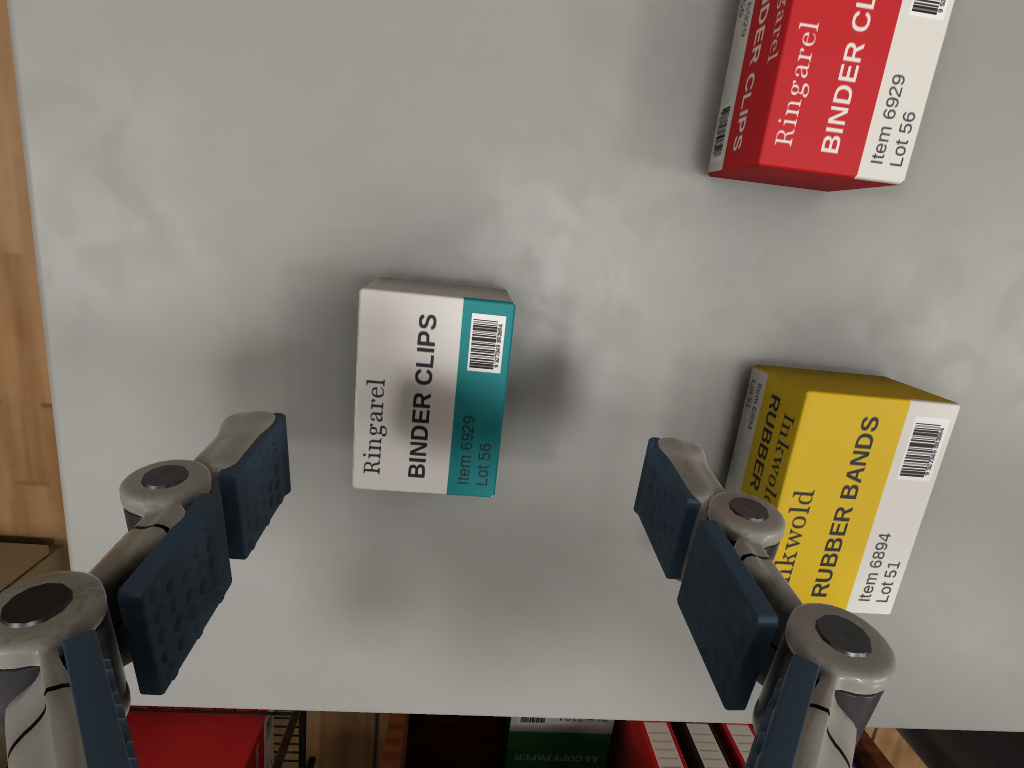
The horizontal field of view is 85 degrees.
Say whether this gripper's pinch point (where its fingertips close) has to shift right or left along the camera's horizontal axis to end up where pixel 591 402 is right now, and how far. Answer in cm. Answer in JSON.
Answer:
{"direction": "right", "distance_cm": 4.4}

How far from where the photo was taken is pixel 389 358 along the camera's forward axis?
0.598 feet

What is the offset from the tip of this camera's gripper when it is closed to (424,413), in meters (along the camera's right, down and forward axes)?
(-0.019, -0.013, 0.050)

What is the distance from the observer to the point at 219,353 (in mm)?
218

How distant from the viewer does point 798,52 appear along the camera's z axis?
0.166 m

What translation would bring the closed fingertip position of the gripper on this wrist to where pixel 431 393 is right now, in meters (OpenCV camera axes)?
(-0.016, -0.020, 0.049)

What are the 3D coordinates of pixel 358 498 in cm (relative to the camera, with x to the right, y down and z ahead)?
(-6.5, 4.9, 23.8)

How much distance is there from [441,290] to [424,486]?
68 millimetres

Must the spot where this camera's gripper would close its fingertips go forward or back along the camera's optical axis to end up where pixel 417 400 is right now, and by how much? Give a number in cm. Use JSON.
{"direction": "forward", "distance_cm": 4.9}

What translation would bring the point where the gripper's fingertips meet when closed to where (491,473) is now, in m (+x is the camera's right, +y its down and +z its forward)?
(0.004, 0.008, 0.058)

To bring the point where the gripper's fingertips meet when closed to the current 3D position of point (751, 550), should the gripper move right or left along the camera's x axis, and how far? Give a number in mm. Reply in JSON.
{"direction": "right", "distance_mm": 56}

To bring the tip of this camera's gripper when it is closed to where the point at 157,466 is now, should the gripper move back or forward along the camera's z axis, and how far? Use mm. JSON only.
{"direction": "back", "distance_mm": 28}

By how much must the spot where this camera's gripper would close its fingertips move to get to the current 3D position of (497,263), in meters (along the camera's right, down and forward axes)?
(0.005, -0.070, 0.078)

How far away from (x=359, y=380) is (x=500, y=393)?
47 mm

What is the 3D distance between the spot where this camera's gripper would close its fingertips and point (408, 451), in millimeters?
59

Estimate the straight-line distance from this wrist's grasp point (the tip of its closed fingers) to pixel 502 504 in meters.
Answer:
0.110

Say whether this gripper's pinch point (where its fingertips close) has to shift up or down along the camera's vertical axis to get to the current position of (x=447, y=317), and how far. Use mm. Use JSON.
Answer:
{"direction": "up", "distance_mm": 45}

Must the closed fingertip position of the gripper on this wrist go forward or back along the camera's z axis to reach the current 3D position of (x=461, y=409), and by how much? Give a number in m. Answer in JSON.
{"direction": "forward", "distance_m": 0.051}

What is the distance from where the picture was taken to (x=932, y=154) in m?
0.216

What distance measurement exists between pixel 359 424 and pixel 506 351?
0.055 meters
